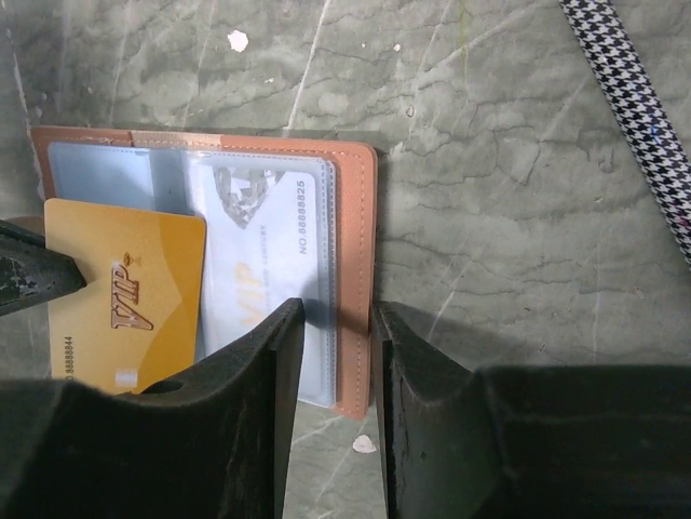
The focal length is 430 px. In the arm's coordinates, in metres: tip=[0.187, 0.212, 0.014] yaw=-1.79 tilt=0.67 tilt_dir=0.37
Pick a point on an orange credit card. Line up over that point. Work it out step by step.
Orange credit card: pixel (123, 334)
Spot straight below the gripper: (344, 304)
Gap right in the image ≈ -0.086 m
Gap up in the image ≈ -0.020 m
Image right, in the arm's axes = (cos(yaw), sin(yaw)) = (cos(-1.79), sin(-1.79)) = (-0.217, -0.976)
Image up, in the arm's axes = (-sin(yaw), cos(yaw)) = (0.976, -0.217)
Move = gap right × image right + gap up × image up = -0.086 × (-0.217, -0.976) + (-0.020) × (0.976, -0.217) = (-0.001, 0.088) m
Target = tip + move = (0.187, 0.212) + (-0.001, 0.088) = (0.186, 0.300) m
Length of the move = √((-0.001)² + 0.088²) = 0.088 m
Already lined up (within 0.02 m)? 0.088 ≥ 0.02, so no
